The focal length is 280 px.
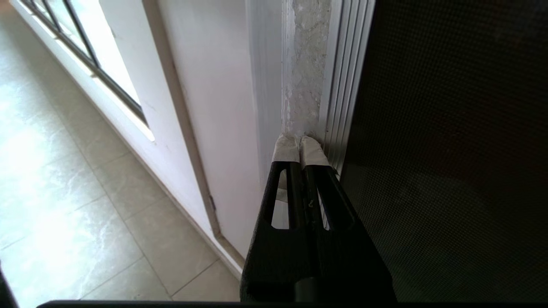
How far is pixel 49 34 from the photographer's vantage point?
9.184 ft

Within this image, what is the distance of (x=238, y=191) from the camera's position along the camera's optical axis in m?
0.892

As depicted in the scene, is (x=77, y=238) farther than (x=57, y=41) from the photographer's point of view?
No

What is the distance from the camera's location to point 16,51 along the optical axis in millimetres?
3517

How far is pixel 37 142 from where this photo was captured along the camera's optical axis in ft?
7.554

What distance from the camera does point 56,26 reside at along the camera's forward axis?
2817 millimetres

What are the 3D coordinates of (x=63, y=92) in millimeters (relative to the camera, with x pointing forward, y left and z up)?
(2862, 2204, 652)

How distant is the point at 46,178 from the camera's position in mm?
1984

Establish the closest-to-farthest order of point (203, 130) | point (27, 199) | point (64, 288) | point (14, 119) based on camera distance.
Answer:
point (203, 130), point (64, 288), point (27, 199), point (14, 119)

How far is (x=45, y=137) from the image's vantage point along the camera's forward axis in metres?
2.346

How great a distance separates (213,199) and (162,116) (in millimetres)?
388

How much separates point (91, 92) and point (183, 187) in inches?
63.91

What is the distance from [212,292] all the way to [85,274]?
701 mm

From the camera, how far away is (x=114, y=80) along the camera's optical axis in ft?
5.825

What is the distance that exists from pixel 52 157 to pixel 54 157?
1.6 centimetres

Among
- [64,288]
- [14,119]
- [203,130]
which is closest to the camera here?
[203,130]

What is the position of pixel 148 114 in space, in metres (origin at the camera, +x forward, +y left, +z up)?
(1.164, 0.533, 0.172)

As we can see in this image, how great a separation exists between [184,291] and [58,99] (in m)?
2.550

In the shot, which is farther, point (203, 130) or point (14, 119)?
point (14, 119)

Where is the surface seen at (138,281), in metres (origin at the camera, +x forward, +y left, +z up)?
(1.406, 0.698, -0.639)

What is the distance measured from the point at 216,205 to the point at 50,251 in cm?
113.4

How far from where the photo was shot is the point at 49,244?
5.231 feet
